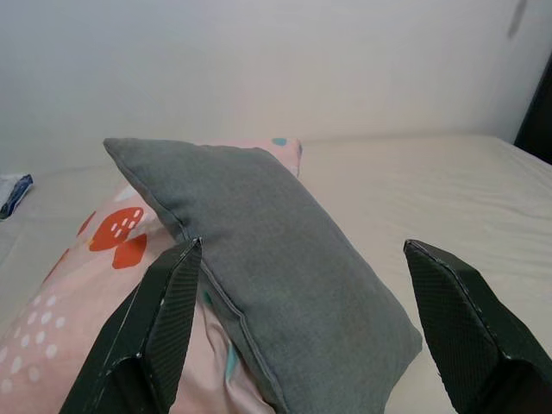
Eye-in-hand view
Q: From this vantage point, how far off is the spot at [235, 241] (cm)?
A: 34.1 cm
Q: Say which is more distant from the camera: the spot at [451, 326] or the spot at [315, 254].
A: The spot at [315, 254]
Q: Based on this photo, what's the distance between the spot at [194, 259] and the grey pillow @ [266, 259] (cm)?
A: 24.3 cm
Q: Is the distance from the camera to the spot at [25, 397] greater than the distance to the spot at [436, 254]? True or false?
A: True
